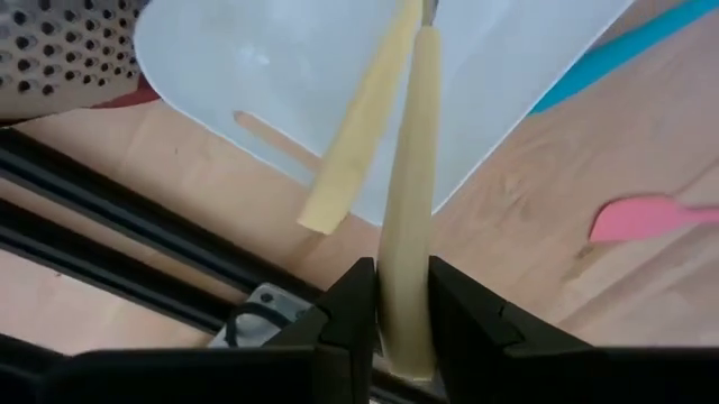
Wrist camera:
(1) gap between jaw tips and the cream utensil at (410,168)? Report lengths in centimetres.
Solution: 3.2 centimetres.
